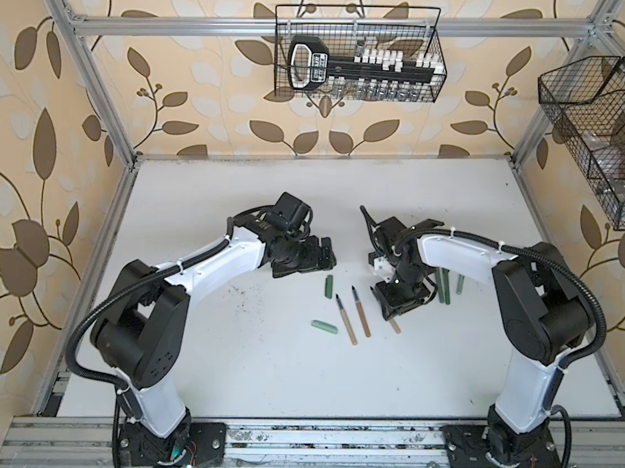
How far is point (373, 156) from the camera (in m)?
1.262
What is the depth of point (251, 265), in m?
0.633
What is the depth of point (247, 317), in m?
0.926
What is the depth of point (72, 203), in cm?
101.1
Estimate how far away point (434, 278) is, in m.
0.967
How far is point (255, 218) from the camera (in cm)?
68.7
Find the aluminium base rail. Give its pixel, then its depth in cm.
(38, 448), 76.5 cm
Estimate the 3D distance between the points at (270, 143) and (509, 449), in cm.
93.2
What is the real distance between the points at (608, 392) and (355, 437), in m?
0.518
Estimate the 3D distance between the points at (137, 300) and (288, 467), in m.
0.447
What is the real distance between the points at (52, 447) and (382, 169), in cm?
101.9
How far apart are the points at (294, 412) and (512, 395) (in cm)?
39.3
